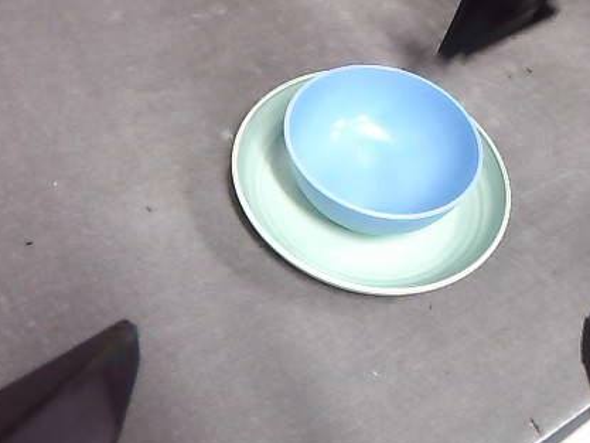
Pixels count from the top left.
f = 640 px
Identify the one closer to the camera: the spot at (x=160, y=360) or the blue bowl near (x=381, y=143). That's the spot at (x=160, y=360).
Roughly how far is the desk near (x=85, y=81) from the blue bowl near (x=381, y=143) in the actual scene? Estimated: 22.6 cm.
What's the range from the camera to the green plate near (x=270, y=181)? Somewhere near 46.0 cm.
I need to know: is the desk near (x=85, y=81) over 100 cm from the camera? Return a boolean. False
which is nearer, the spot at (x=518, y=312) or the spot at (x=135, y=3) I'd say the spot at (x=518, y=312).
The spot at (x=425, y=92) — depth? Estimated at 47.4 cm.
